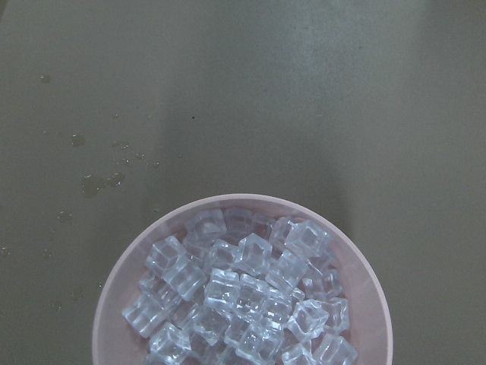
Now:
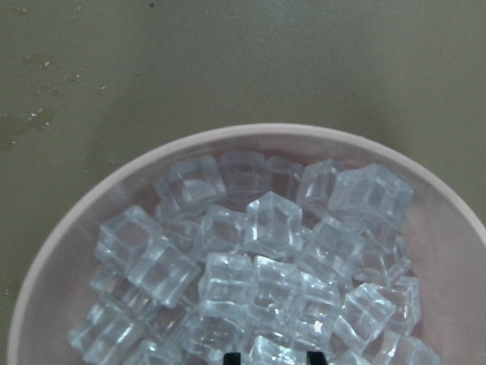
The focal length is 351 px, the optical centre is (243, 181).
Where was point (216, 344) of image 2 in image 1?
[213, 329]
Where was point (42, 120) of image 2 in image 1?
[116, 180]
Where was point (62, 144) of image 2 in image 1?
[127, 196]
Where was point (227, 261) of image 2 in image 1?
[224, 274]
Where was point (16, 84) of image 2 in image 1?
[104, 157]
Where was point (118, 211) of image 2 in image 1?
[161, 238]
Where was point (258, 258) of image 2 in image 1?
[243, 275]
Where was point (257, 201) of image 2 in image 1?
[245, 239]
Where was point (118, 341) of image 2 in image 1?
[150, 321]
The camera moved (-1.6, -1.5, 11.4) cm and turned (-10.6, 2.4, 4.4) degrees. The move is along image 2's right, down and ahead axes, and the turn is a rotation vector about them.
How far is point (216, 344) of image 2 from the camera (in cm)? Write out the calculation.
Match in image 1: (213, 329)
Lens distortion: small
With the camera's turn undone = (213, 329) rotated by (10.6, -2.4, -4.4) degrees = (209, 260)
Shift in y = 260 - 344 = -84 px
Pixels from centre = 260 - 181 = 79 px
Depth = (focal length * move down - pixels from centre * move ahead) / shift = (351 * (-1.5) - 79 * 11.4) / (-84) = (-526.5 - 900.6) / (-84) = -1427.1 / (-84) = 17.0 cm
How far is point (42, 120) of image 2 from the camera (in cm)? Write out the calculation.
Match in image 1: (116, 180)
Lens distortion: small
With the camera's turn undone = (116, 180) rotated by (10.6, -2.4, -4.4) degrees = (95, 125)
Shift in x = 95 - 42 = 53 px
Pixels from centre = 95 - 243 = -148 px
Depth = (focal length * move right - pixels from centre * move ahead) / shift = (351 * (-1.6) - (-148) * 11.4) / 53 = (-561.6 - (-1687.2)) / 53 = 1125.6 / 53 = 21.2 cm
